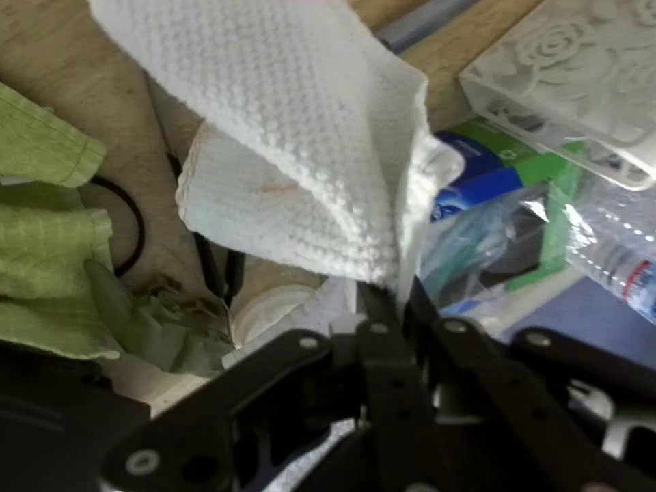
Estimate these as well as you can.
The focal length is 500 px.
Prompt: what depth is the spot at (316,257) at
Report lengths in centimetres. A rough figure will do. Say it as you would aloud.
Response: Sixteen centimetres.

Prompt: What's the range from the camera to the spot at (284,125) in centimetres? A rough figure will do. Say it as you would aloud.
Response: Fifteen centimetres.

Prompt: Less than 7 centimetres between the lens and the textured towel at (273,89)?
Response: No.

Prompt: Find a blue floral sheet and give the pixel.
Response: Not in frame.

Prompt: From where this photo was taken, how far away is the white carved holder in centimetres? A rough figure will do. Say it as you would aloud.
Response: Thirty-one centimetres.

